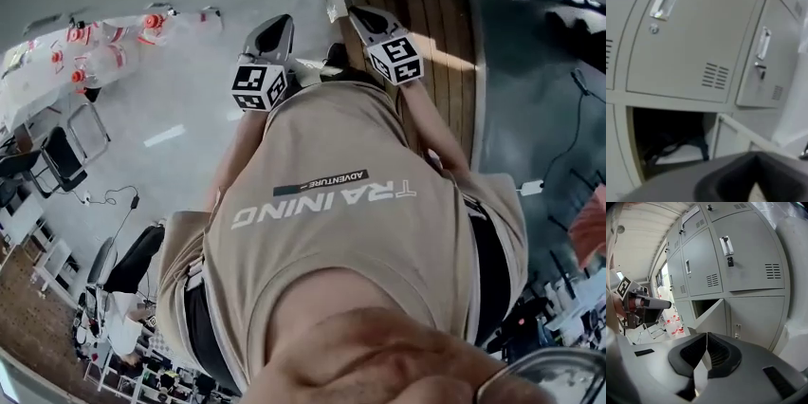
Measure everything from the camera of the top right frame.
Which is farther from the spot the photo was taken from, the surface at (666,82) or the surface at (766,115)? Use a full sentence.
In this photo, of the surface at (666,82) and the surface at (766,115), the more distant one is the surface at (766,115).

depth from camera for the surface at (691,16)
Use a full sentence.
From the lens, the surface at (691,16) is about 23.3cm away.

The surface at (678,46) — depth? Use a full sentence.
Seen from the camera, the surface at (678,46) lies at a depth of 25.1cm.

